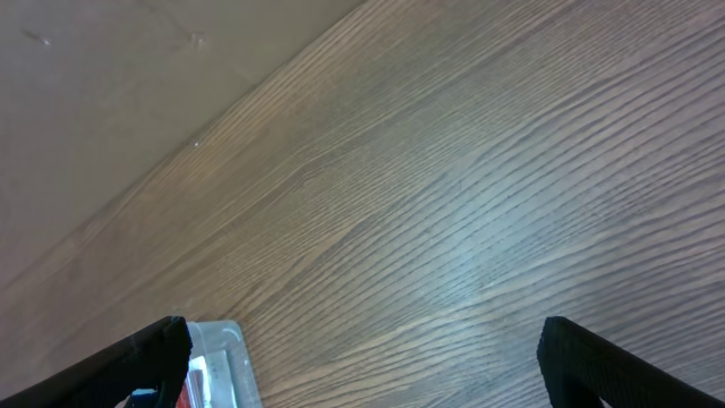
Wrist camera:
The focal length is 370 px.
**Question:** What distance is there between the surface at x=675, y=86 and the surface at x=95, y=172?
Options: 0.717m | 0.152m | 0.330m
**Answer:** 0.717m

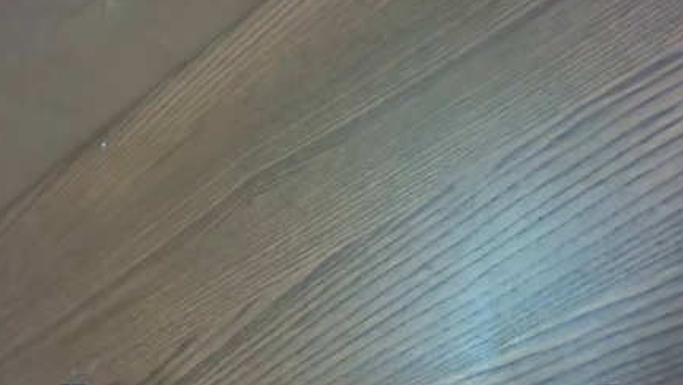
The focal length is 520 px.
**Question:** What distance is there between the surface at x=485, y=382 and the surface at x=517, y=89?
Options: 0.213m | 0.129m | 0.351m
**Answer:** 0.213m

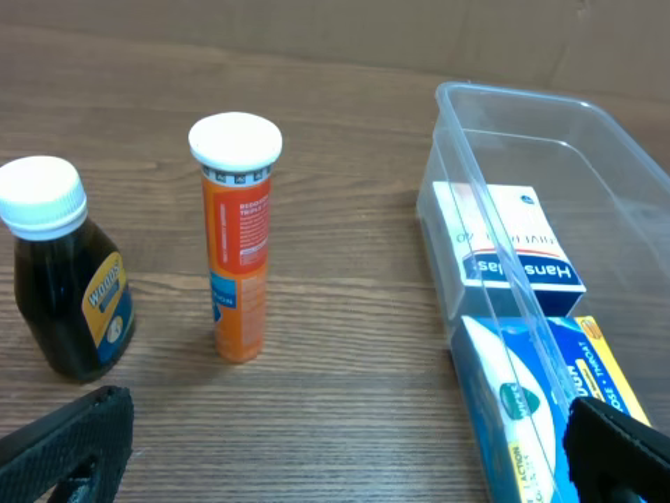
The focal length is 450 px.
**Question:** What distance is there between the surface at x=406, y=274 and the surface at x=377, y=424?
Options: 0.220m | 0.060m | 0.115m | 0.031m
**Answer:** 0.115m

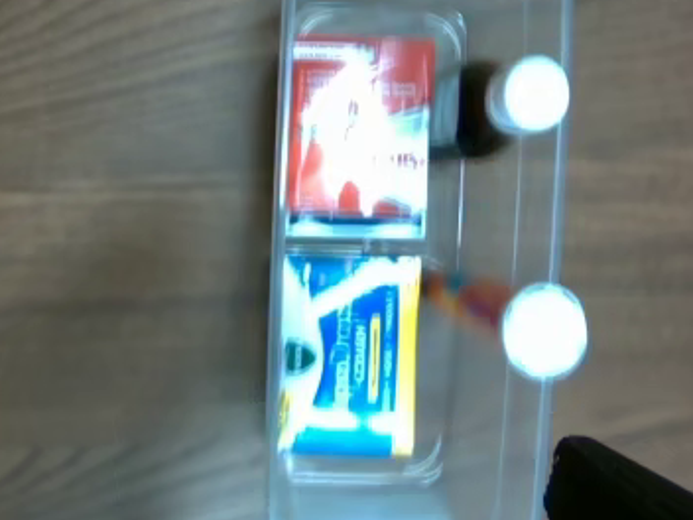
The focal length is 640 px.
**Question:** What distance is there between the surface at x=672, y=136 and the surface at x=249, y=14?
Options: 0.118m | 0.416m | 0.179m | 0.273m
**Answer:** 0.273m

